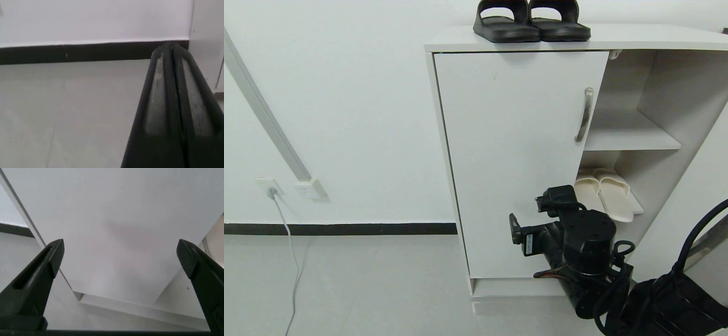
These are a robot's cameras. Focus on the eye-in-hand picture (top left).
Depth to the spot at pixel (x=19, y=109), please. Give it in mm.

719 millimeters.

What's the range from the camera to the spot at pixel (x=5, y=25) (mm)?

716 millimeters.

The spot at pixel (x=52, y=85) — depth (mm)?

750 millimeters.

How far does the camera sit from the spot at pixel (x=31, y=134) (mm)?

676 millimeters.

